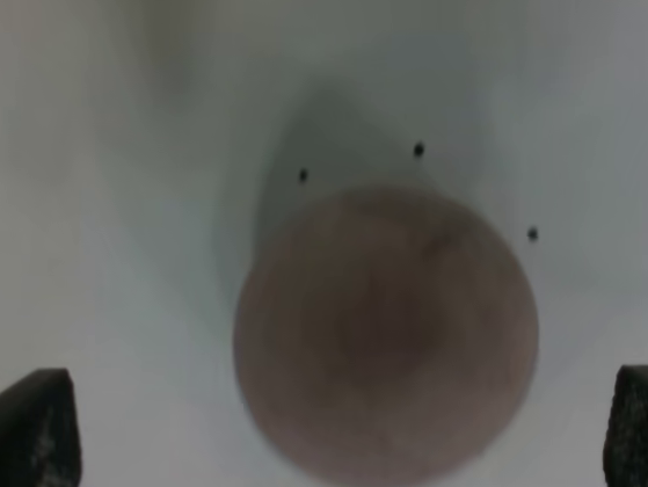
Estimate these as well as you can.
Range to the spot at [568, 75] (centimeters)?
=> Roughly 19.6 cm from the viewpoint.
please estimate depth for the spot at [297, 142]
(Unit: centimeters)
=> The depth is 20.0 cm.
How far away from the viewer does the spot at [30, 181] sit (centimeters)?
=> 20.4 cm, roughly.
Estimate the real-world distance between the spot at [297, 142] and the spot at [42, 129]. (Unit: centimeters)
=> I'd say 7.3 cm.
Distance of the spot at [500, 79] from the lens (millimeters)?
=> The depth is 197 mm.
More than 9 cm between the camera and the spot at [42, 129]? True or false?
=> True.
